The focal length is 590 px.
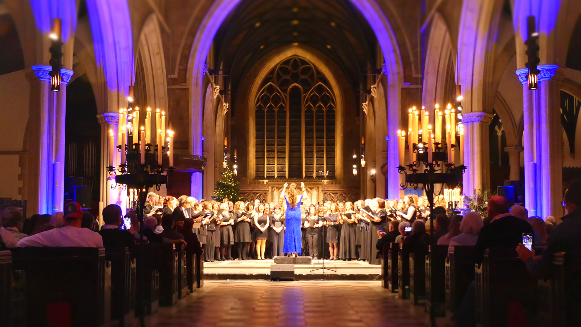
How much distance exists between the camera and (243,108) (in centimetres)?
3095

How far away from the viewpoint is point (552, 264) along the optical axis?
13.1 feet

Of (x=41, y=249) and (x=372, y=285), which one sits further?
(x=372, y=285)

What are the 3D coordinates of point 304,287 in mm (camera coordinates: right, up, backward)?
(212, -1935, -9156)

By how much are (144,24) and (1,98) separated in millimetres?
5748

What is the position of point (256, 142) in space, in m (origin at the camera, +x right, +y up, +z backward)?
(-1.82, 1.10, -31.47)

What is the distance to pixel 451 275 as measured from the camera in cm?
575

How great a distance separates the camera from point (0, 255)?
4.02 metres

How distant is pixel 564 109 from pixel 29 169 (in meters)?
19.0

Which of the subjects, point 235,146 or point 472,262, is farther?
point 235,146

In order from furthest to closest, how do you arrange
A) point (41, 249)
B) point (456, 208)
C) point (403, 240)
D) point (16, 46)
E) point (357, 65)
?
1. point (357, 65)
2. point (16, 46)
3. point (456, 208)
4. point (403, 240)
5. point (41, 249)

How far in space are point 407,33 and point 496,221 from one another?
14.0 metres

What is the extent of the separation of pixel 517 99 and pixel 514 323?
17.7m

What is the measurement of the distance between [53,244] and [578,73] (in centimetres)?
1820

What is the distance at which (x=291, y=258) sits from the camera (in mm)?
12594

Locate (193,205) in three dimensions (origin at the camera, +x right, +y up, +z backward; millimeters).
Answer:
(-2348, -1005, -14227)

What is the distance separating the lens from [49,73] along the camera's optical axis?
11094 mm

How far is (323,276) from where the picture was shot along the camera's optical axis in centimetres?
1065

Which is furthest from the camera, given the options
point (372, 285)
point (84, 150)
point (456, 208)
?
point (84, 150)

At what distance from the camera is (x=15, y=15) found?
11.2 metres

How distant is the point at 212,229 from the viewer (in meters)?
14.7

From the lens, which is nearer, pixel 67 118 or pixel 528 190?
pixel 528 190

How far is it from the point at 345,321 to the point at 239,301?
194 centimetres
